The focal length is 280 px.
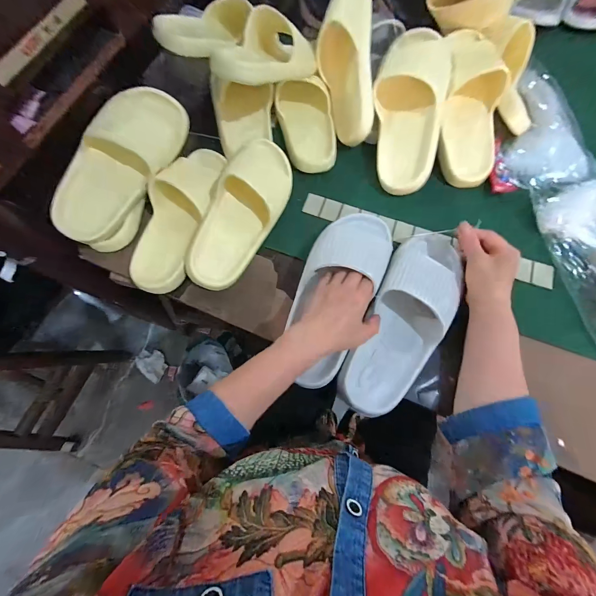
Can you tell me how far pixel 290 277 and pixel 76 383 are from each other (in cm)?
77.1

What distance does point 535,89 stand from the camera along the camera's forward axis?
513mm

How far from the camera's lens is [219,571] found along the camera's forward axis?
17.4 cm

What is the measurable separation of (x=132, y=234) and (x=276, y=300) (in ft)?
0.85

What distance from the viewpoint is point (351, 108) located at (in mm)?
487

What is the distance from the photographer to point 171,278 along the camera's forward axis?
42.6 cm

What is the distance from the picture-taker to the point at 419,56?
1.531 ft

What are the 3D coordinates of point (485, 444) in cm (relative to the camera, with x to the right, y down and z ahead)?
(20.7, 16.2, 31.1)

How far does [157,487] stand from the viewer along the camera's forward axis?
0.768 ft

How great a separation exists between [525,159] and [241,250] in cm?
50.8

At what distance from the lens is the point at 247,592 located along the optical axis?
0.530ft

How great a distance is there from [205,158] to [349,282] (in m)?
0.34

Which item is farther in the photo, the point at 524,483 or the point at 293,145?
the point at 293,145

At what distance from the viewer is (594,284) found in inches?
15.98

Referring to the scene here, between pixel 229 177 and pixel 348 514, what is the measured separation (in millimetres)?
398

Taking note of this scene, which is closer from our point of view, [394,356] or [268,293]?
[394,356]

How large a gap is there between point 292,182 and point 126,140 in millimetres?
247

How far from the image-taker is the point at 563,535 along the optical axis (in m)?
0.23

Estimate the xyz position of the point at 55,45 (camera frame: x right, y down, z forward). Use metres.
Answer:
(-0.286, -0.298, 0.333)

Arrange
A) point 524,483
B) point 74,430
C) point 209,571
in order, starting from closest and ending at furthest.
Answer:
point 209,571
point 524,483
point 74,430

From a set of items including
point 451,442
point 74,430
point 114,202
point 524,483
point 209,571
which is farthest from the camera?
point 74,430

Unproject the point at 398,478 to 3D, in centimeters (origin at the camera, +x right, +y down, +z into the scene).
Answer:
(9.4, 16.9, 26.4)

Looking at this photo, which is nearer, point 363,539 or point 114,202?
point 363,539
